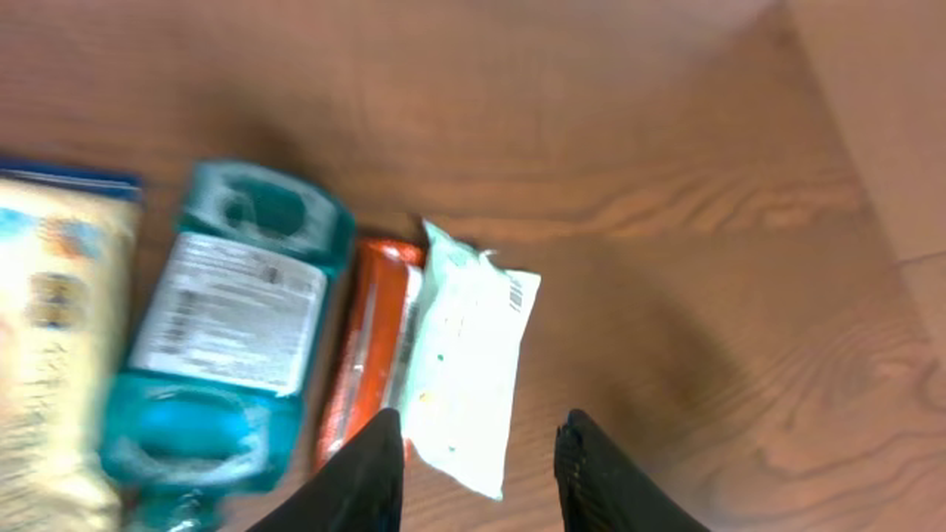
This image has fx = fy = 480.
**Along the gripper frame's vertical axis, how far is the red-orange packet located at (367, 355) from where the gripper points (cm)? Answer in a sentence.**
The TCP, moving up or down in gripper coordinates to center on the red-orange packet located at (367, 355), needs to go 5.8 cm down.

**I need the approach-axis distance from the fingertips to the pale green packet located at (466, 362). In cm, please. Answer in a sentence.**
Along where the gripper points, the separation between its tips and the pale green packet located at (466, 362) is 11.6 cm.

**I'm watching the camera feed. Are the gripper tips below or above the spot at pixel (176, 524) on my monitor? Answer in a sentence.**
The gripper tips appear above the spot at pixel (176, 524) in the camera image.

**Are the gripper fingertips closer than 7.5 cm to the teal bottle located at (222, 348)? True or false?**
False

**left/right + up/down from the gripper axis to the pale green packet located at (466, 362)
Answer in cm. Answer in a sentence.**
The in-plane displacement from the gripper axis to the pale green packet located at (466, 362) amounts to 0.4 cm left and 7.0 cm down.

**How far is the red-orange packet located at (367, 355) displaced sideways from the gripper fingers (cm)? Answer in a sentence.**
The sideways correction needed to align the end effector with the red-orange packet located at (367, 355) is 4.8 cm left.

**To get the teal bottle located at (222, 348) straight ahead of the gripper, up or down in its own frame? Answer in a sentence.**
In the gripper's own frame, pointing straight at the teal bottle located at (222, 348) requires the gripper to move down.

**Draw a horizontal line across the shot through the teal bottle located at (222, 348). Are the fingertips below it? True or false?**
True.

